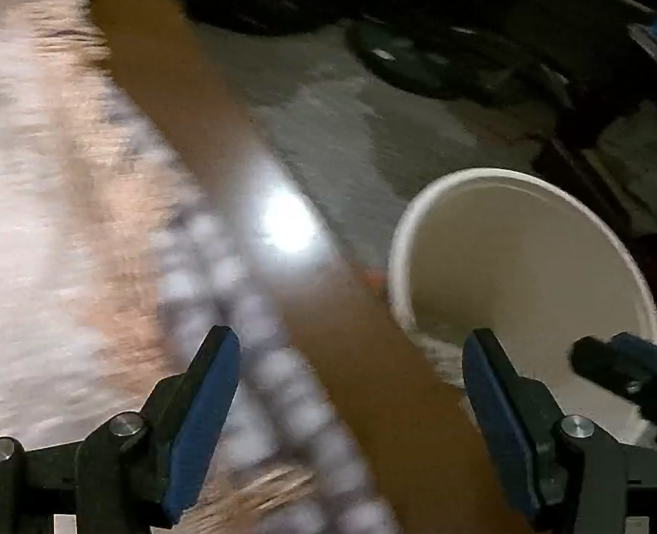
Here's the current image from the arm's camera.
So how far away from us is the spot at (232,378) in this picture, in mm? 113mm
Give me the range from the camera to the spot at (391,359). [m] 0.175m
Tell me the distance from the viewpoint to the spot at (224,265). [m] 0.155m
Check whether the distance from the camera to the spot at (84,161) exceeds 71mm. yes
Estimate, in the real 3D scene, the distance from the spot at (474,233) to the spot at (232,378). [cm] 35.6cm
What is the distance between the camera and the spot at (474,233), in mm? 423mm
